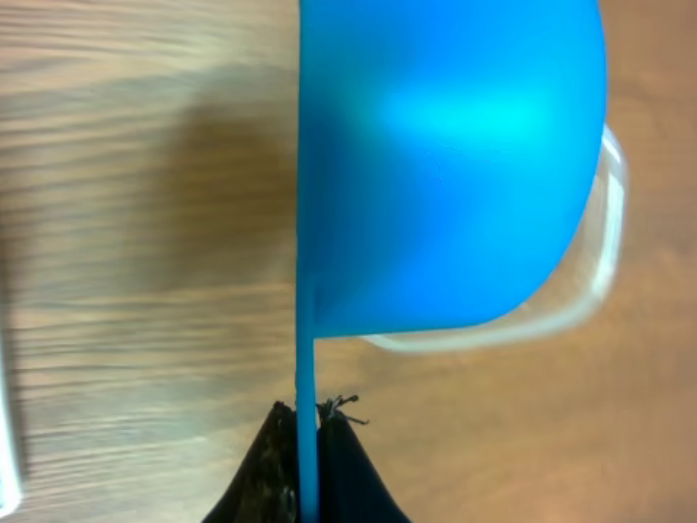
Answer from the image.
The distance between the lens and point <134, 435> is 0.26 meters.
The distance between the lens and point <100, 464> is 0.26 meters.
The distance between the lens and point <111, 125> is 0.22 meters.
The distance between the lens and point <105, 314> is 0.24 meters.
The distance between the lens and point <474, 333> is 0.33 meters.
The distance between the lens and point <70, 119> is 0.22 meters.
